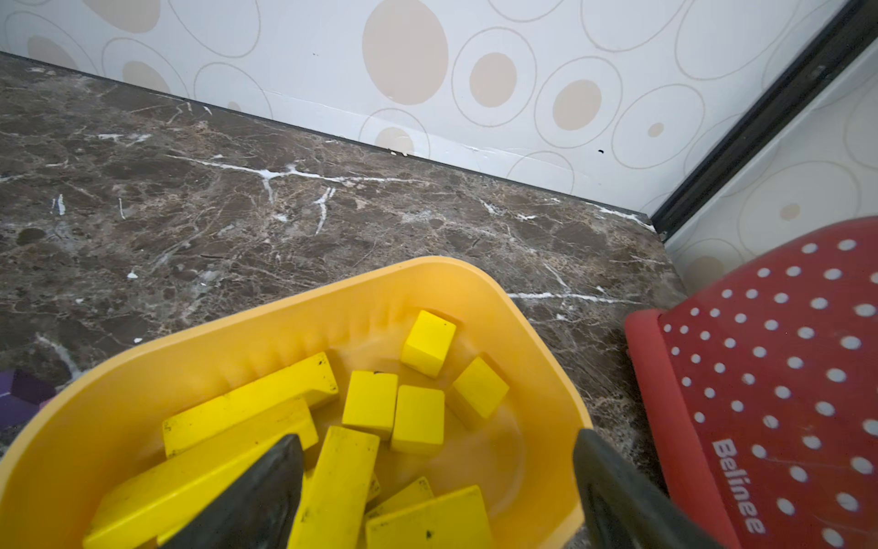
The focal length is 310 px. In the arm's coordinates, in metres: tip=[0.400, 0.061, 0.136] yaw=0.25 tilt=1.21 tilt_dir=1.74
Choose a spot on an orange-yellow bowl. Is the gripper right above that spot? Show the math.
Orange-yellow bowl: pixel (285, 309)
Where the gripper would land: (399, 503)
Gap right in the picture: about -0.080 m
Gap up in the picture: about 0.079 m
Picture right, in the arm's axes = (cos(yaw), sin(yaw)) = (cos(0.25), sin(0.25)) = (0.969, 0.247)
Picture up, in the arm's axes = (-sin(yaw), cos(yaw)) = (-0.247, 0.969)
Move = gap right * picture right + gap up * picture up = -0.080 * (0.969, 0.247) + 0.079 * (-0.247, 0.969) = (-0.097, 0.057) m
New position = tip + move = (0.400, 0.061) + (-0.097, 0.057) = (0.303, 0.118) m
Distance to move = sqrt((-0.097)^2 + 0.057^2) = 0.113 m
Lined up (within 0.02 m)? 0.113 >= 0.02, so no
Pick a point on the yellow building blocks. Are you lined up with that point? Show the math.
Yellow building blocks: pixel (371, 404)
Where the gripper would land: (399, 503)
Gap right in the picture: about -0.023 m
Gap up in the picture: about 0.044 m
Picture right, in the arm's axes = (cos(yaw), sin(yaw)) = (cos(0.25), sin(0.25)) = (0.969, 0.247)
Picture up, in the arm's axes = (-sin(yaw), cos(yaw)) = (-0.247, 0.969)
Move = gap right * picture right + gap up * picture up = -0.023 * (0.969, 0.247) + 0.044 * (-0.247, 0.969) = (-0.033, 0.037) m
New position = tip + move = (0.400, 0.061) + (-0.033, 0.037) = (0.367, 0.098) m
Distance to move = sqrt((-0.033)^2 + 0.037^2) = 0.050 m
Lined up (within 0.02 m)? 0.050 >= 0.02, so no
